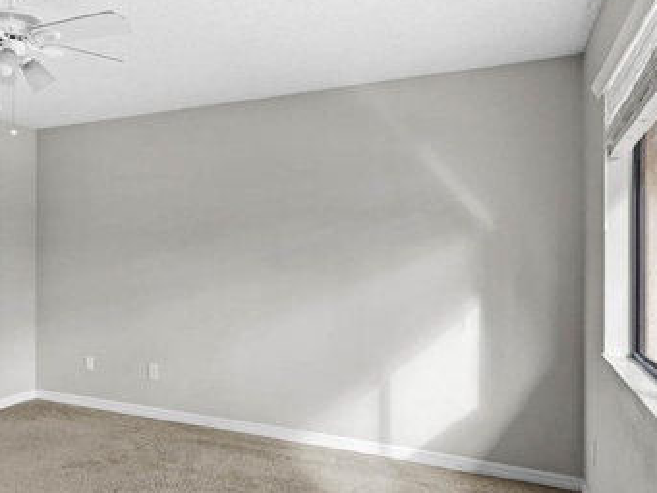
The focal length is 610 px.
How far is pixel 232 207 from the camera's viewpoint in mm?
4389

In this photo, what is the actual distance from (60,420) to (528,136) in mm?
3773

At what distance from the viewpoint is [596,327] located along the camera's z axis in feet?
10.3

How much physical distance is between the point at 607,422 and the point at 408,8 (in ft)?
6.50

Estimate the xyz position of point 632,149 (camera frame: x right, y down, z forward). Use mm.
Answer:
(1243, -403, 2851)

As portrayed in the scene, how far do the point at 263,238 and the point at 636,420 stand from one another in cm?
265

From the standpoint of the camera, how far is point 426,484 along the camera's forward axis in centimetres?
357

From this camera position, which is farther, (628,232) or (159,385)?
(159,385)

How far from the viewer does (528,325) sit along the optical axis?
12.3 feet

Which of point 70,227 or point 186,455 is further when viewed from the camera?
point 70,227

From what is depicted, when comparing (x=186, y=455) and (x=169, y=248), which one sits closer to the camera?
(x=186, y=455)

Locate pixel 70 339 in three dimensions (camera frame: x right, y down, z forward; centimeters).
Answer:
(-220, 79, 484)

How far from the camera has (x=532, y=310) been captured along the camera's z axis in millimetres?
3746

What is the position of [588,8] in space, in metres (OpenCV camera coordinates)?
(1.13, -1.07, 3.03)

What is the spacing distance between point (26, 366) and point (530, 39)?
4.44 m

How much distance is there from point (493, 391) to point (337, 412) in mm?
988

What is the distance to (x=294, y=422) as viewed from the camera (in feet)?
13.8

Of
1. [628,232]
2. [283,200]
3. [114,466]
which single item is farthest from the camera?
[283,200]

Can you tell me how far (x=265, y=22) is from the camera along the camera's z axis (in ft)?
9.64

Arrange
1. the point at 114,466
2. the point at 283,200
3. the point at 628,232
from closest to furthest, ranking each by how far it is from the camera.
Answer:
the point at 628,232
the point at 114,466
the point at 283,200

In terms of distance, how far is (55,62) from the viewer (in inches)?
132

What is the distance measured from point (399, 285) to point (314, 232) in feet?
2.18

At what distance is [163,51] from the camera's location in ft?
10.6
